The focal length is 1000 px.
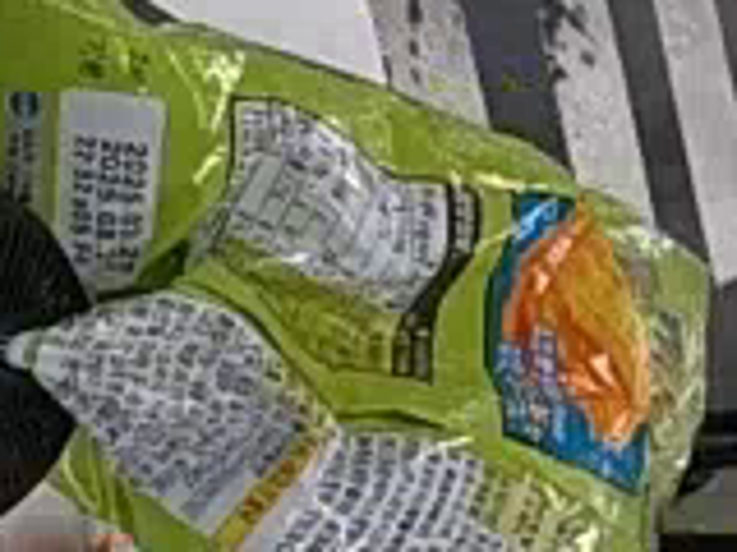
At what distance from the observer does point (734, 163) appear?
10.640 ft

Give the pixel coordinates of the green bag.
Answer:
(389,259)

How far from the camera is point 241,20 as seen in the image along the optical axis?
0.497 metres

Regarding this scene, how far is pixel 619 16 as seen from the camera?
2722 mm

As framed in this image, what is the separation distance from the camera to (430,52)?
1991mm

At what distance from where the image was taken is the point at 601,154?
8.198ft
